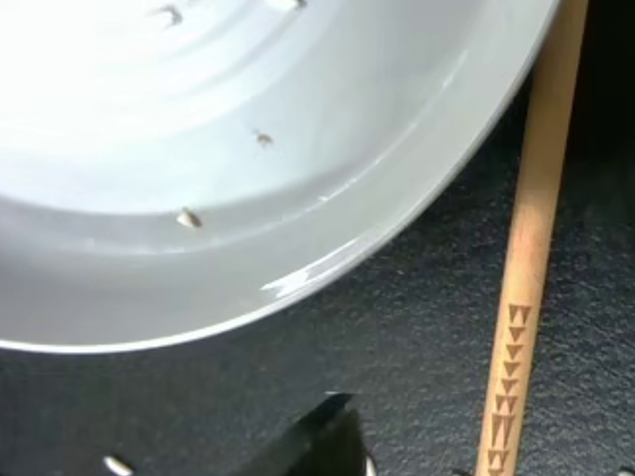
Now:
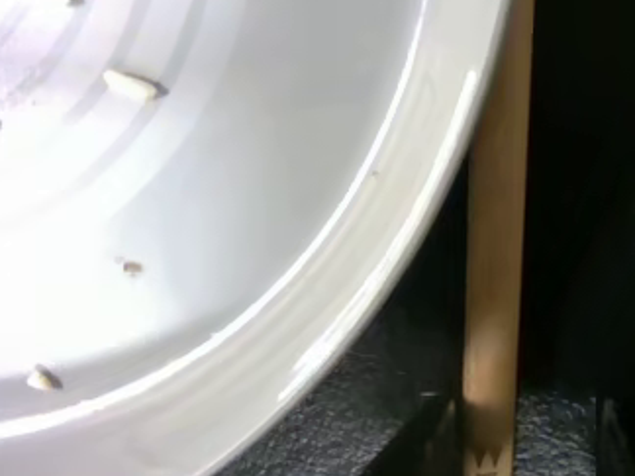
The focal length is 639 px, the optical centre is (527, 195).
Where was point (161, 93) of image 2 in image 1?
[301, 4]
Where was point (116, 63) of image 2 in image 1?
out of view
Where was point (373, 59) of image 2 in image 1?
out of view
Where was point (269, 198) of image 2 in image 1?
[384, 91]
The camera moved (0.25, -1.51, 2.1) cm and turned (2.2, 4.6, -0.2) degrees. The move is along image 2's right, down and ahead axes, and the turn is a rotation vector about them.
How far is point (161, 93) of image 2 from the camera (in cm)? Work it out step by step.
Match in image 1: (301, 4)
Lens distortion: small
Without the rotation = (301, 4) rotated by (-2.2, -4.6, 0.2) degrees = (245, 24)
Shift in x = 245 - 161 = 84 px
Pixels from centre = 245 - 527 = -282 px
Depth = (focal length * move right - pixels from centre * move ahead) / shift = (639 * 0.25 - (-282) * 2.1) / 84 = (159.75 - (-592.2)) / 84 = 751.95 / 84 = 9.0 cm
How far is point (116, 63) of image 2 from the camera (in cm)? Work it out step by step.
Match in image 1: out of view, so can't triangulate
Estimated depth ~ 9.1 cm
